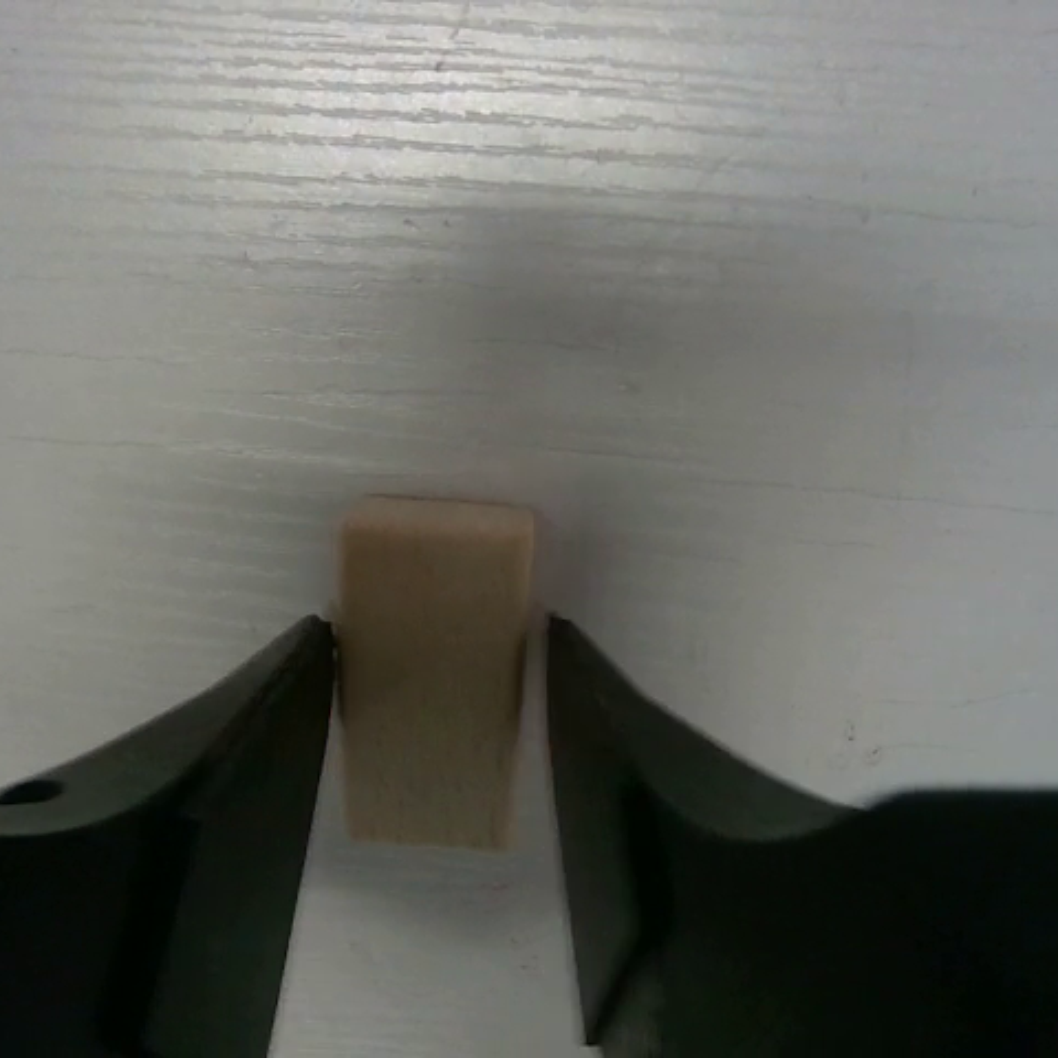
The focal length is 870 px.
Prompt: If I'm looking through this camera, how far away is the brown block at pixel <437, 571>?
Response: 13.3 cm

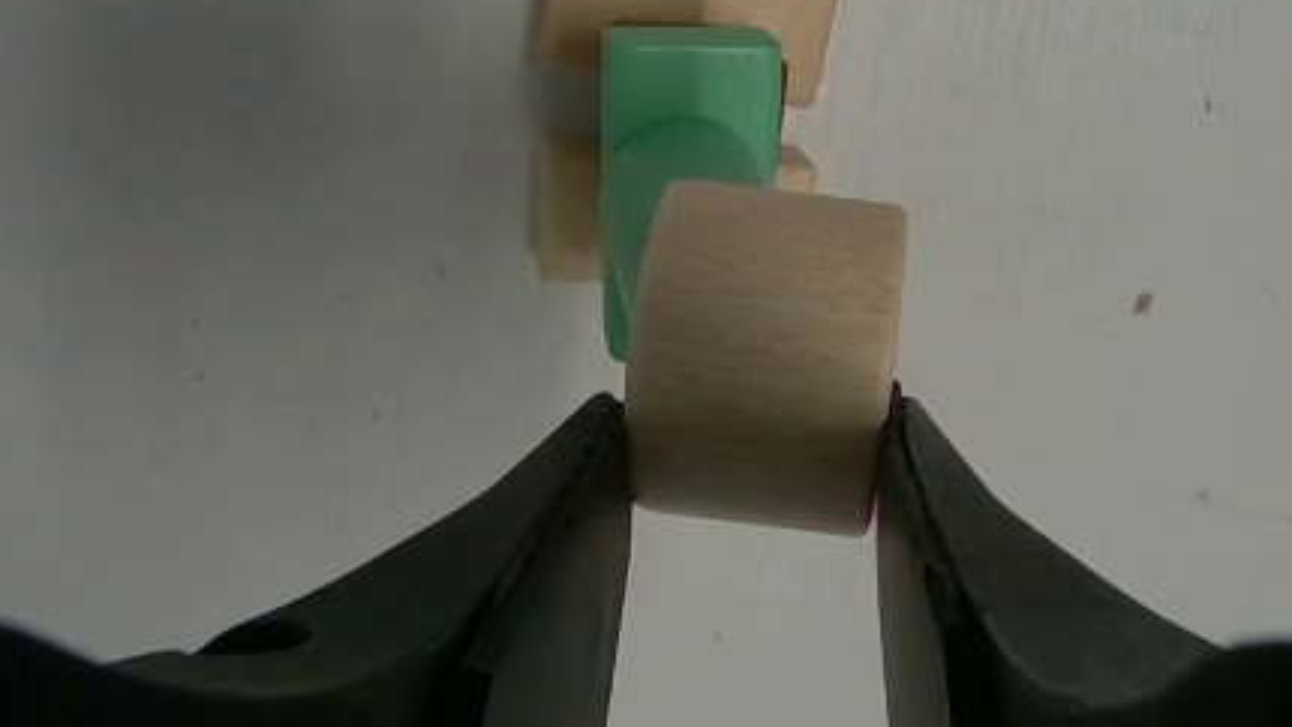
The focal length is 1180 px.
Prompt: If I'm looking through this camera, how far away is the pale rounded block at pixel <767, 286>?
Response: 13.7 cm

